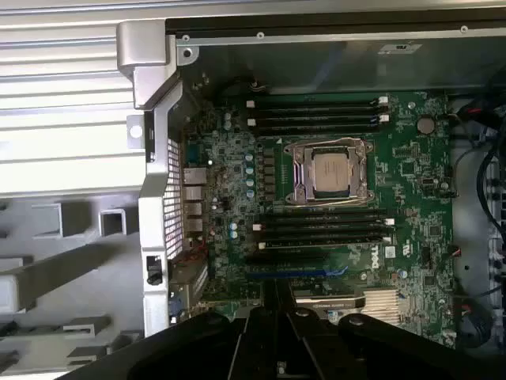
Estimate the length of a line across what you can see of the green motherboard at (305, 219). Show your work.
Real size ≈ 28.7 cm
Endpoints: (202, 221), (451, 218)
Size in the image = √((451 − 202)² + (221 − 218)²) = 249 px
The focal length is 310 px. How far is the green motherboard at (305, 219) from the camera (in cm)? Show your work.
Distance from the camera = focal length × real size / size in the image = 310 × 28.7 / 249 = 35.7 cm
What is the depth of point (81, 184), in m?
0.379
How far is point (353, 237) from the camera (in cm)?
35.5
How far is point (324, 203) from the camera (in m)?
0.352
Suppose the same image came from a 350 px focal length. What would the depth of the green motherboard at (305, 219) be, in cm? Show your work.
Distance from the camera = focal length × real size / size in the image = 350 × 28.7 / 249 = 40.3 cm
